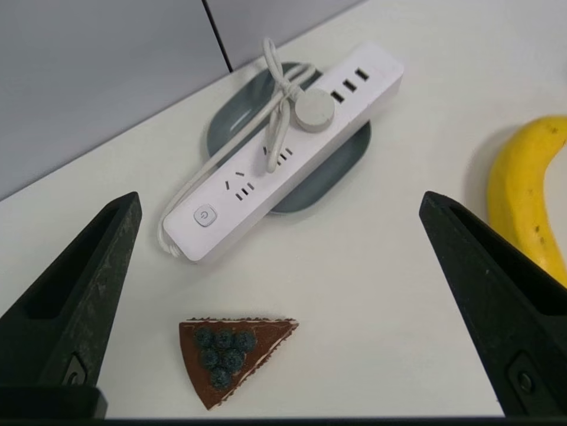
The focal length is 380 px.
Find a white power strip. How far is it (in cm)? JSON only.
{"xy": [241, 191], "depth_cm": 31.5}
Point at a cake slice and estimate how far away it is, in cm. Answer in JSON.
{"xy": [228, 347], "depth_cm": 29.0}
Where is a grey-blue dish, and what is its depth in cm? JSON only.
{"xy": [250, 99], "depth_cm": 38.7}
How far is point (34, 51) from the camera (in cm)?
29.3
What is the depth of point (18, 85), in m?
0.312
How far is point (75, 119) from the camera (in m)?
0.375
